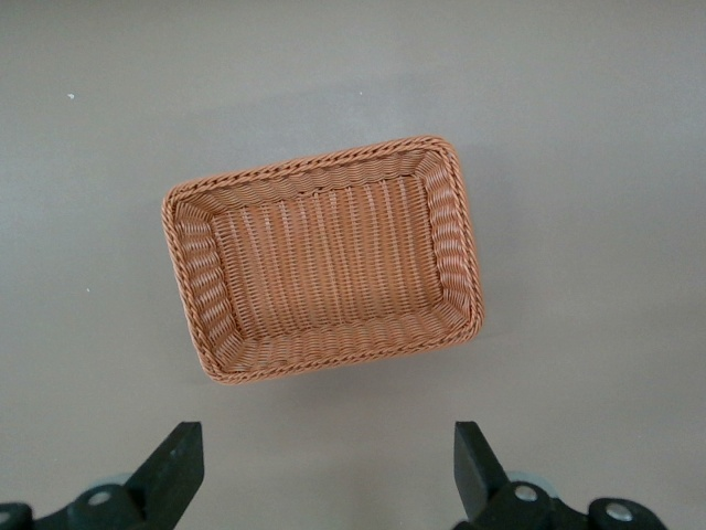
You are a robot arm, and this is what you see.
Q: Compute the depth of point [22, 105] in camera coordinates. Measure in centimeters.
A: 52.0 centimeters.
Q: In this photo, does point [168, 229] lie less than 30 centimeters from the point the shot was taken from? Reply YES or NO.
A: NO.
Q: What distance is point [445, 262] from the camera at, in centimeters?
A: 52.4 centimeters.
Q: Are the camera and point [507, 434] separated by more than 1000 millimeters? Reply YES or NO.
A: NO.
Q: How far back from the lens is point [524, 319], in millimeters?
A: 558 millimeters.
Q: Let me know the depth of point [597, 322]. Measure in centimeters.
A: 55.9 centimeters.
